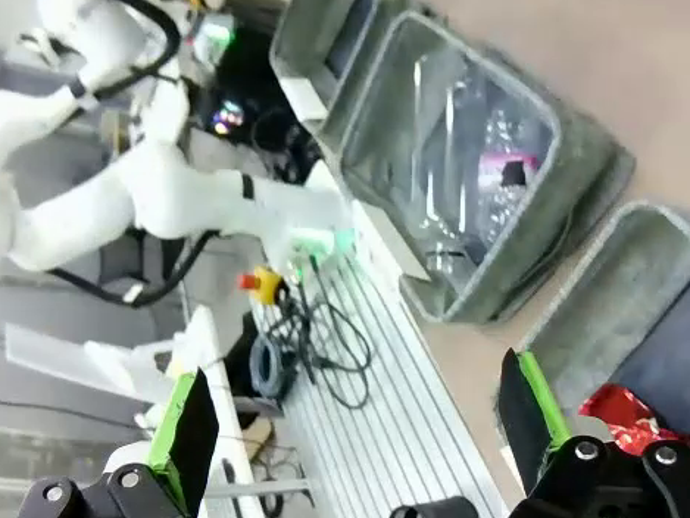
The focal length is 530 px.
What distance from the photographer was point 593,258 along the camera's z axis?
1.105ft

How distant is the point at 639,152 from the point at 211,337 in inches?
34.92

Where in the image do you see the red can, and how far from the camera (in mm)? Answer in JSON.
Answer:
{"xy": [636, 421], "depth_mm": 355}

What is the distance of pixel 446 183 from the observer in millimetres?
548

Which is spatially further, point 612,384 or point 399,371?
point 399,371

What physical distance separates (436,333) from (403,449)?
0.235 metres

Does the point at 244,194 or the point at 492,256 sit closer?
the point at 492,256

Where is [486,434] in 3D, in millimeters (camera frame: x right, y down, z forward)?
(136, 170, 485)

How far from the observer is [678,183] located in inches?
14.70

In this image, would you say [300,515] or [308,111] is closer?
[308,111]

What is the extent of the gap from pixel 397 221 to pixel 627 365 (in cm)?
30.1

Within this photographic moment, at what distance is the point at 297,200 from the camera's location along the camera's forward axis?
0.977 meters

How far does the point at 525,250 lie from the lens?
42.7 cm

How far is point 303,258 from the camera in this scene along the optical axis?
1004mm

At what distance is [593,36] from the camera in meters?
0.453

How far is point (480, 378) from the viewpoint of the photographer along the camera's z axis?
50.7 centimetres

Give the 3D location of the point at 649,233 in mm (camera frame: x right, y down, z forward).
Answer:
(213, -17, 332)

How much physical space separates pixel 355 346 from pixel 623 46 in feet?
1.926
